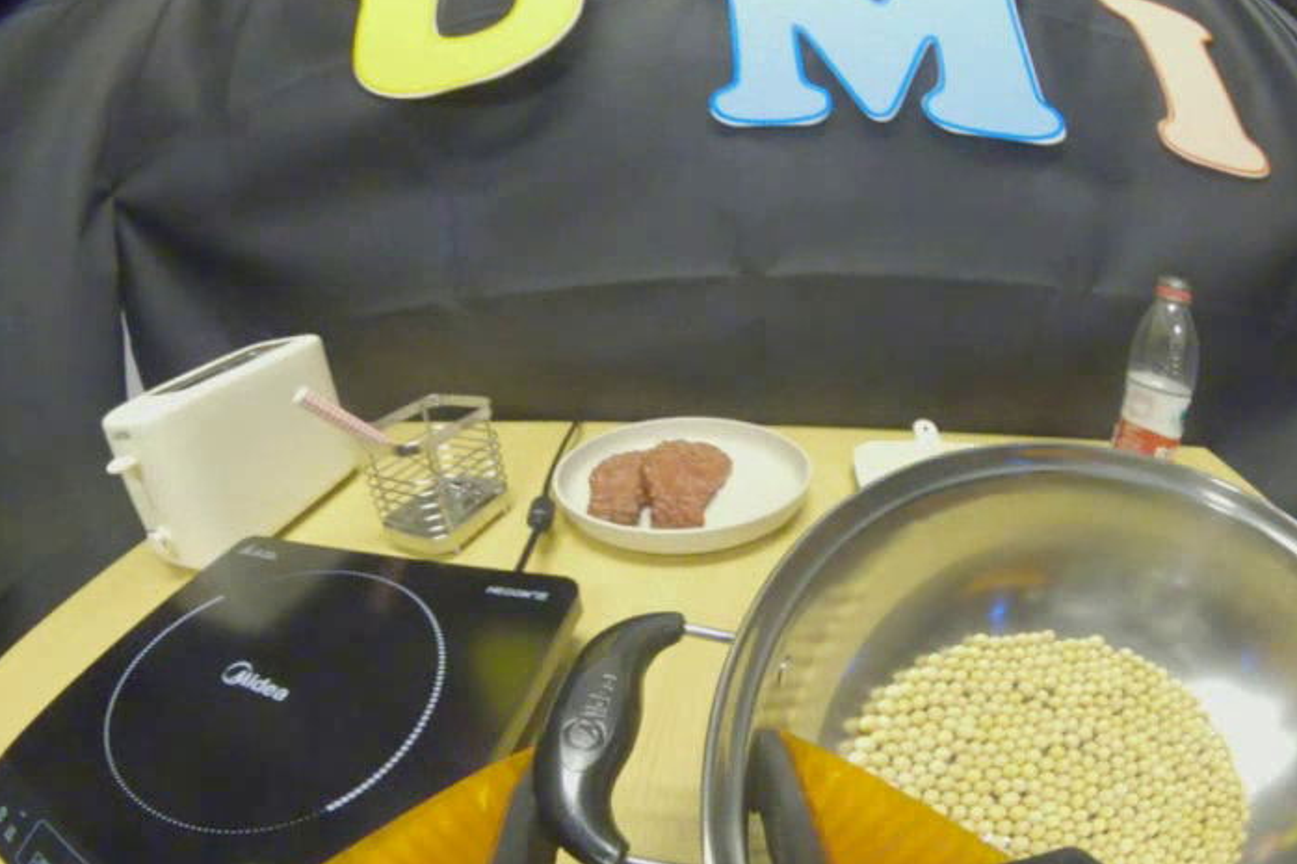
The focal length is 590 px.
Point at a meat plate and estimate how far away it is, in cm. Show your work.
Position in the image: (759, 467)
Opposite edges: (552, 485), (807, 485)
Span in the image = 807 − 552 = 255 px
Physical span ≈ 21.5 cm
Depth = focal length × physical span ÷ span in the image = 590 × 21.5 ÷ 255 = 49.7 cm
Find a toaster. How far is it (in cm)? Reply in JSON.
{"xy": [229, 458], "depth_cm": 42.7}
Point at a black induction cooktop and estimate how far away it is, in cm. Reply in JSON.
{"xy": [337, 671], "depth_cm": 25.0}
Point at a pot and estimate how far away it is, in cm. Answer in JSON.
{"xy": [1087, 541], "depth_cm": 21.0}
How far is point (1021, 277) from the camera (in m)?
0.470
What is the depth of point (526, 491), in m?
0.537
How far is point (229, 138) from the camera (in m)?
0.518
